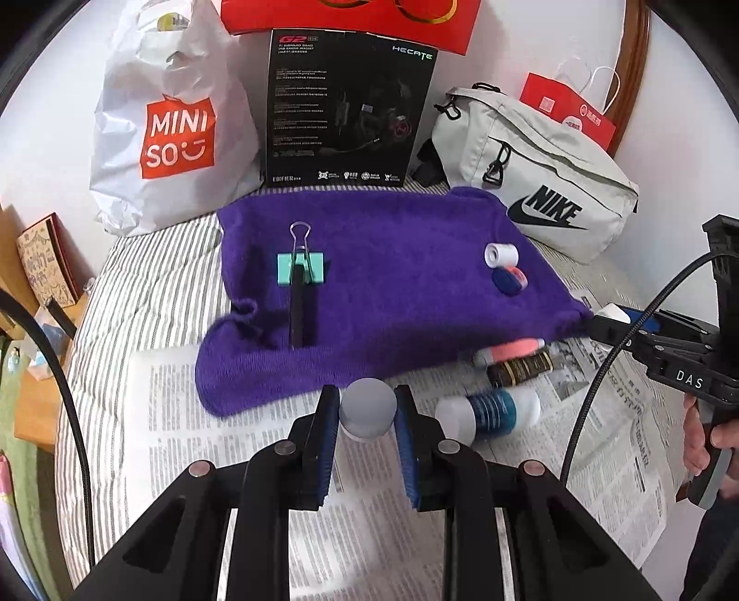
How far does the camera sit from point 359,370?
191mm

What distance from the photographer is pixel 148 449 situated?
0.143 meters

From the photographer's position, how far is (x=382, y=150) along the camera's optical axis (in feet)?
1.158

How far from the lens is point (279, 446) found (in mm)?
76

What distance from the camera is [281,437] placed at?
0.569ft

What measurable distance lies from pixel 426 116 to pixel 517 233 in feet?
0.870

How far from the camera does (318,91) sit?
260 millimetres

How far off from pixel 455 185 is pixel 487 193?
71mm

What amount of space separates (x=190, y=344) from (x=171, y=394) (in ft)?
0.158

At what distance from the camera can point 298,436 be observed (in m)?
0.083

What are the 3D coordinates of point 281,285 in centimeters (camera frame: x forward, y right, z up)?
(24.5, -7.5, 3.2)

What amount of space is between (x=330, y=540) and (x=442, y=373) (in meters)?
0.151

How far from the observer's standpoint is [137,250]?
0.256 metres

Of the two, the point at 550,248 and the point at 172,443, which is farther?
the point at 550,248

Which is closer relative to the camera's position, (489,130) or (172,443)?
(172,443)

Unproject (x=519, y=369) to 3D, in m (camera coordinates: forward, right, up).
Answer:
(0.222, 0.136, -0.042)

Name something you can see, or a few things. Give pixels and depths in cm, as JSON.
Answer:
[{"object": "pink tube", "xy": [511, 349], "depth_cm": 22.8}, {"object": "dark bar", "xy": [520, 370], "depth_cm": 22.1}, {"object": "small grey round cap", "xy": [368, 409], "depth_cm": 10.4}, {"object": "teal binder clip", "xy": [316, 269], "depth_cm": 24.8}, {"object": "black pen", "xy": [298, 315], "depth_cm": 20.3}, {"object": "white Miniso bag", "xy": [171, 125], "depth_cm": 18.0}]
